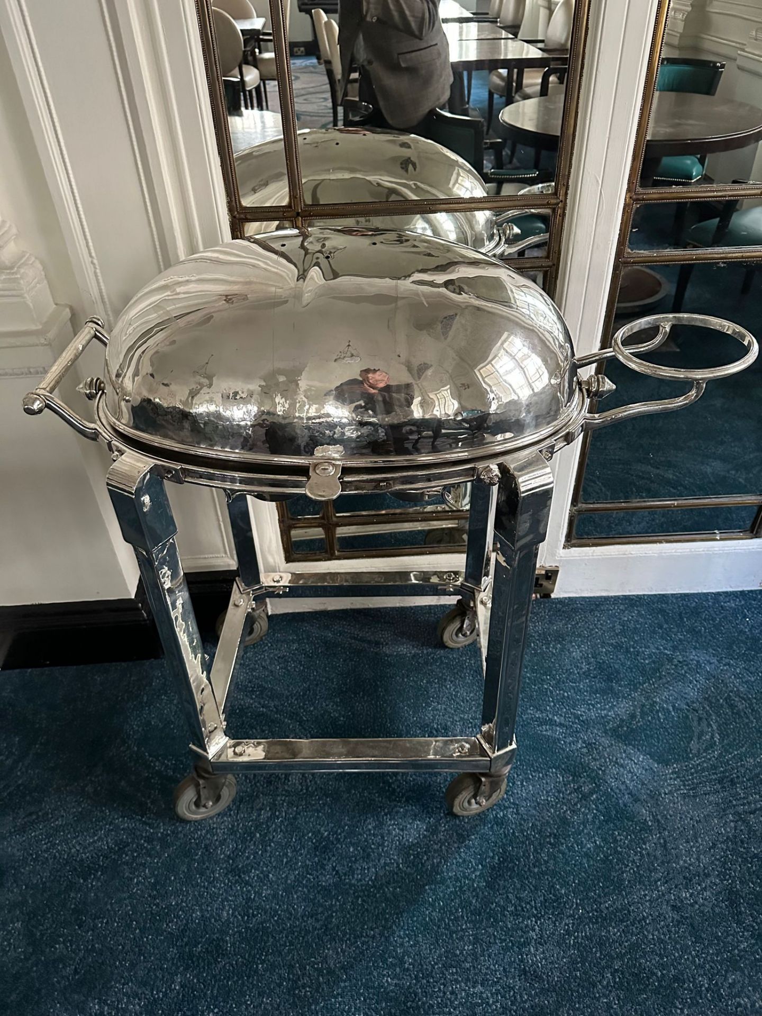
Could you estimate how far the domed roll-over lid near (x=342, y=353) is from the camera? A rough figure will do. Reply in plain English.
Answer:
It's 1.4 m away.
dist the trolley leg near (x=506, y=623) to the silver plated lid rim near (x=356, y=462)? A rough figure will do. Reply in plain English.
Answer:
0.5 m or so.
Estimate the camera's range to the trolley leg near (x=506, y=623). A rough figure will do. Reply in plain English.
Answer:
Estimated at 1.7 m.
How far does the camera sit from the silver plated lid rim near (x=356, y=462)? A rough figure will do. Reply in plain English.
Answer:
Maybe 1.4 m.
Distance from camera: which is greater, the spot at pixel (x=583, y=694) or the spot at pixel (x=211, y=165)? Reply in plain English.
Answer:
Probably the spot at pixel (x=583, y=694).
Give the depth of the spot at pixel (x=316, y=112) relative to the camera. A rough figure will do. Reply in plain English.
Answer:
Close to 1.8 m.
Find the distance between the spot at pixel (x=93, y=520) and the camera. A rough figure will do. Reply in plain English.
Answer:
2.2 m or so.
